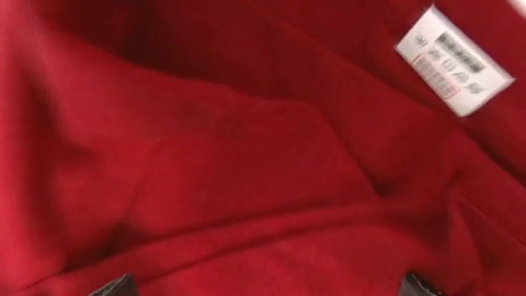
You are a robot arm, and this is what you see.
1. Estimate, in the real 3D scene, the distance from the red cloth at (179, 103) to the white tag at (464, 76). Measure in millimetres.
79
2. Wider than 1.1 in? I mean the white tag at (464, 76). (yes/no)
No
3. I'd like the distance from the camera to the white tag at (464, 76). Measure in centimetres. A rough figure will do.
12
